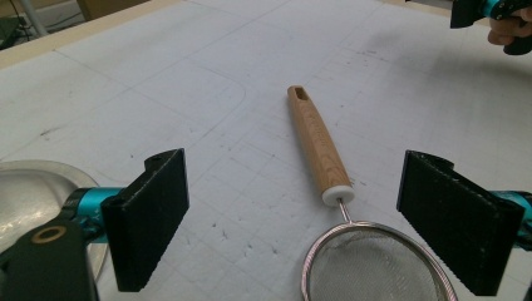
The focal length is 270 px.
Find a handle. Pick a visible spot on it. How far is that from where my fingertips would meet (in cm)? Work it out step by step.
Where the fingertips would meet: pixel (289, 168), depth ≈ 11.4 cm
Handle: pixel (329, 172), depth ≈ 17.0 cm
Forward = object depth - fingertip depth = 17.0 - 11.4 = 5.6 cm
Right of the fingertips ≈ 3.0 cm
Down from the fingertips ≈ 0.6 cm
Distance = √(forward² + right² + down²) = √(5.6² + 3.0² + 0.6²) = 6.4 cm
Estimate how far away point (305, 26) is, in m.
0.369
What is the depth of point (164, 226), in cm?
7.8
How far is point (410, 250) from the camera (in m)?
0.154
